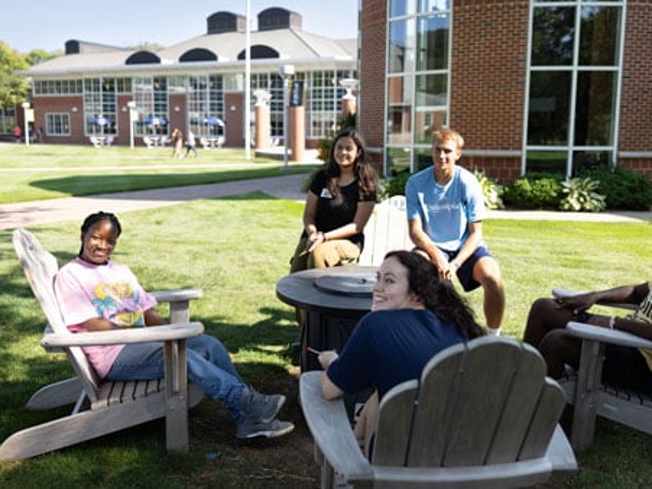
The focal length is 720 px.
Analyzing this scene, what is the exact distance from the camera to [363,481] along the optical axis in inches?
89.2

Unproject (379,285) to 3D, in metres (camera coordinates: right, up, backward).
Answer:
(0.19, -0.15, -2.55)

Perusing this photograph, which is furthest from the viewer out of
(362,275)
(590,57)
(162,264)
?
(590,57)

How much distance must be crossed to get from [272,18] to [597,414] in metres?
79.4

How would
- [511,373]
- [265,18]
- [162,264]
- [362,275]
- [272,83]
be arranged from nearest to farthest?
1. [511,373]
2. [362,275]
3. [162,264]
4. [272,83]
5. [265,18]

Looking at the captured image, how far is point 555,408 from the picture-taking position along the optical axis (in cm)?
227

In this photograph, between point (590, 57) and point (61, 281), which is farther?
point (590, 57)

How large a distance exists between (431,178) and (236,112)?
5506 cm

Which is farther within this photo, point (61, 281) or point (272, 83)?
point (272, 83)

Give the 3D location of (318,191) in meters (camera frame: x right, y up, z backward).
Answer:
(-0.05, 0.40, -5.39)

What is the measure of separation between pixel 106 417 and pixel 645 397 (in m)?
2.69

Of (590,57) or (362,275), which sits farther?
(590,57)

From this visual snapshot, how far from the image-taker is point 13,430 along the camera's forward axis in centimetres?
381

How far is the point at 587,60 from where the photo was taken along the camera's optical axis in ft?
48.3

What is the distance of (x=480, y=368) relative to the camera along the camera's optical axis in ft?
6.87

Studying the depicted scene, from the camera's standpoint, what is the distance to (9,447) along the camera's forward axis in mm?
3426

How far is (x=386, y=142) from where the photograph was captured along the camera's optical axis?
17130 mm

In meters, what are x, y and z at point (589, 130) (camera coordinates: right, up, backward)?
(5.42, 2.34, -14.91)

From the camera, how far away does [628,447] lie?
12.4ft

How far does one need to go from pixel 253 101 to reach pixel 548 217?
45282 mm

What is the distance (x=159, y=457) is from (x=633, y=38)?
1405 cm

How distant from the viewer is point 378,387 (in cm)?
246

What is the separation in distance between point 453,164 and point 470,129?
10440 mm
